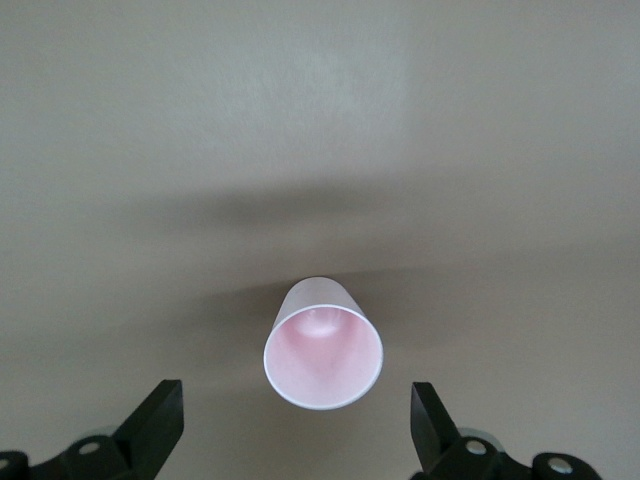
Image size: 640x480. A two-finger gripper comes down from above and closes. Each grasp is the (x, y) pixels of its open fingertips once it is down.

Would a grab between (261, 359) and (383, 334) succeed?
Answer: Yes

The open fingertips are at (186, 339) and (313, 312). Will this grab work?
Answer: No

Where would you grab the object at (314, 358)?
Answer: [[258, 350], [382, 328]]

